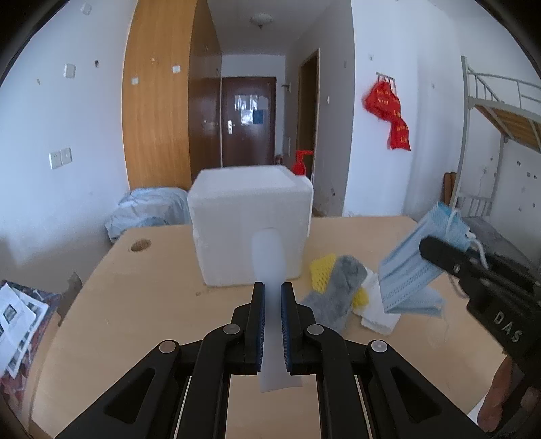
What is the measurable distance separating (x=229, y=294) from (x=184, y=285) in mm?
87

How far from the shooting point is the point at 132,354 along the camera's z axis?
201 mm

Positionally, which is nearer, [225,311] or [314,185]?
[225,311]

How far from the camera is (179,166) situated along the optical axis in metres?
1.46

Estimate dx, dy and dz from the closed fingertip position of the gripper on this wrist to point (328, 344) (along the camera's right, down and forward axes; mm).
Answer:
(22, 8, -60)

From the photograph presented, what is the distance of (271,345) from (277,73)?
4.32 m

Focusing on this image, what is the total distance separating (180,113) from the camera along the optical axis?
1.26m

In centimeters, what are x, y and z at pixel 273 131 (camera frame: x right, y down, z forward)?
(2.5, -198.8, 366.7)

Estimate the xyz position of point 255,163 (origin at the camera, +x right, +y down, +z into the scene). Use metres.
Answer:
(-0.327, -1.413, 3.926)

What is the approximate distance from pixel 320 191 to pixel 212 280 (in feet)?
6.81

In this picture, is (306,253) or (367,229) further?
(367,229)

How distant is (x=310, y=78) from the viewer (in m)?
2.25

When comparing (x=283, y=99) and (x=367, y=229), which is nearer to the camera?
(x=367, y=229)

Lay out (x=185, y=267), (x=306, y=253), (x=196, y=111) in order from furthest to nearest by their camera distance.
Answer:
(x=196, y=111), (x=306, y=253), (x=185, y=267)

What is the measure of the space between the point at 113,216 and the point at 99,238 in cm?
18.5

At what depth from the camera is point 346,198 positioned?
5.527 ft

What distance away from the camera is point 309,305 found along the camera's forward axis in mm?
265

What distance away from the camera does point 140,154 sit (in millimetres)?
1342

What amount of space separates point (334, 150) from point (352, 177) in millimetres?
369

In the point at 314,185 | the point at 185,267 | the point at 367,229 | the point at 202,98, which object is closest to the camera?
the point at 185,267

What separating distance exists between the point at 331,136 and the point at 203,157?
51.79 inches

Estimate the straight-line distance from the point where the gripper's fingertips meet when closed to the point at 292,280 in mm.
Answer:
234

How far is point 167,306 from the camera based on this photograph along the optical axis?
289 millimetres

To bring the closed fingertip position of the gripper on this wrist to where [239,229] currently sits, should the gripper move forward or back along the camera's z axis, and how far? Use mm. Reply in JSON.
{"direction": "forward", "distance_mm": 158}

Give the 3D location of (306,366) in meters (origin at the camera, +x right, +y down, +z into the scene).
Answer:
(0.013, 0.051, 0.067)

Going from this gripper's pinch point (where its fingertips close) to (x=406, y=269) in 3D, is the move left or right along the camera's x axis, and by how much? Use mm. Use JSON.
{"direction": "right", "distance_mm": 110}

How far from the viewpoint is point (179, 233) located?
49.6cm
